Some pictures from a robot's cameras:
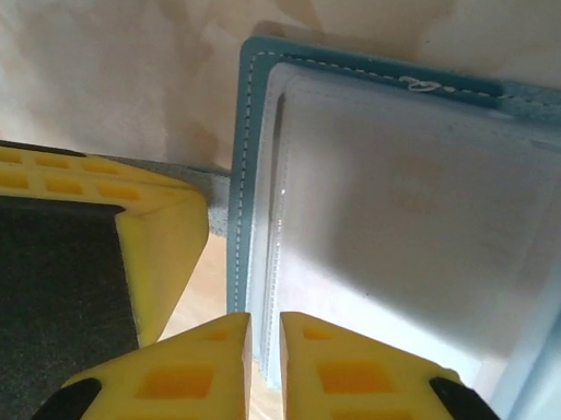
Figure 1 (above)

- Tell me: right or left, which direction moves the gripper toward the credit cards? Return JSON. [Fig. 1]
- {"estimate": "right"}
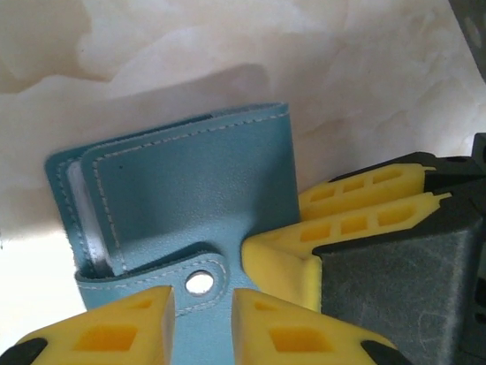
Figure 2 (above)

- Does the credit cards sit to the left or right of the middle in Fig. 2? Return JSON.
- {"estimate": "left"}
